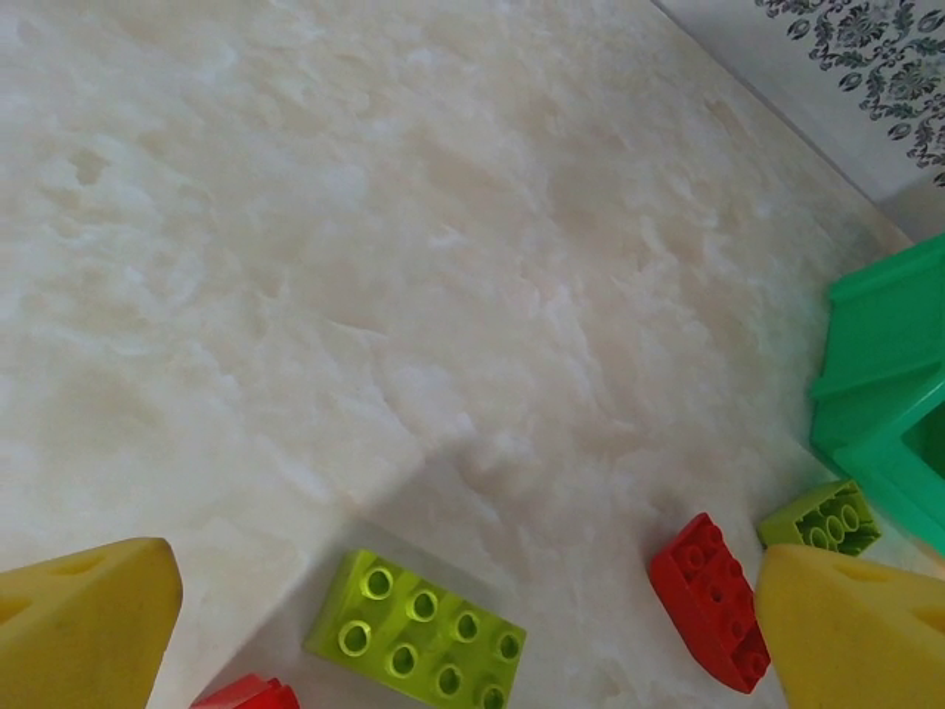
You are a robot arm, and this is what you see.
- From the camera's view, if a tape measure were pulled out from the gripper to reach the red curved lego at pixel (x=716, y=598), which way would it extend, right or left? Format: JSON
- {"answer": "right"}
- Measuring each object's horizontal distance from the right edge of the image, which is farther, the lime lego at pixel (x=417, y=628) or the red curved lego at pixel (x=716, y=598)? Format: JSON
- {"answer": "the lime lego"}
